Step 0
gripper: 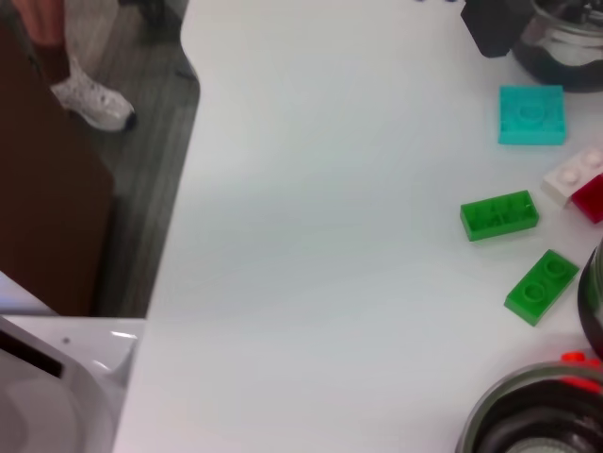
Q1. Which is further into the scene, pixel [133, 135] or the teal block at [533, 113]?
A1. Pixel [133, 135]

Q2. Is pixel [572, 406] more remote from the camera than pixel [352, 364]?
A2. No

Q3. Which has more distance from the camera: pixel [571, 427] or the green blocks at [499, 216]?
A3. The green blocks at [499, 216]

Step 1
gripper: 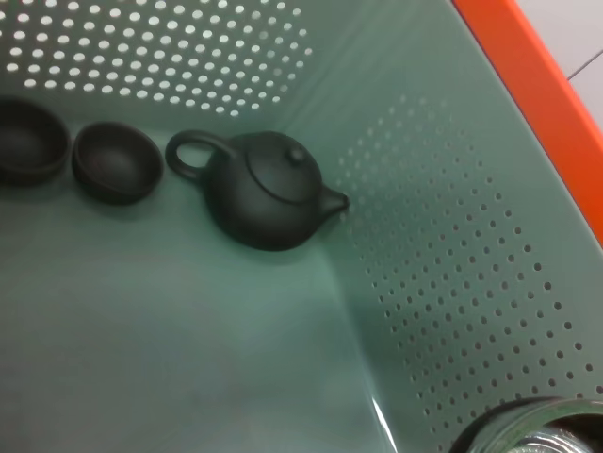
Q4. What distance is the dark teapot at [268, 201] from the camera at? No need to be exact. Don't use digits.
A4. Thirteen inches

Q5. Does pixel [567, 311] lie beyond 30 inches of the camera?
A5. No

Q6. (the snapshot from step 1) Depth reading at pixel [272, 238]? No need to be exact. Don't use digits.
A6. Fourteen inches

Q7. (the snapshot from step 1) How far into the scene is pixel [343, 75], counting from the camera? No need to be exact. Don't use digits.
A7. Fourteen inches

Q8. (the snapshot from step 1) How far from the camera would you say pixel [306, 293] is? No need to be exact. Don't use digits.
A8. Fifteen inches

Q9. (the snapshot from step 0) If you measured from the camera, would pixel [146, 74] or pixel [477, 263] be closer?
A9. Pixel [477, 263]

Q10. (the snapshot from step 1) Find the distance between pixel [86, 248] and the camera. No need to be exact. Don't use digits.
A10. Twelve inches

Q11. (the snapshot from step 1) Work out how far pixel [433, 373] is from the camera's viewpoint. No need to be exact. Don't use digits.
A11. Thirteen inches

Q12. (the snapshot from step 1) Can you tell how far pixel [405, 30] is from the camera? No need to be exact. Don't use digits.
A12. Thirteen inches

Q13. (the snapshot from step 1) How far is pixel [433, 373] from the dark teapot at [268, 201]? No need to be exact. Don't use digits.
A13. Six inches

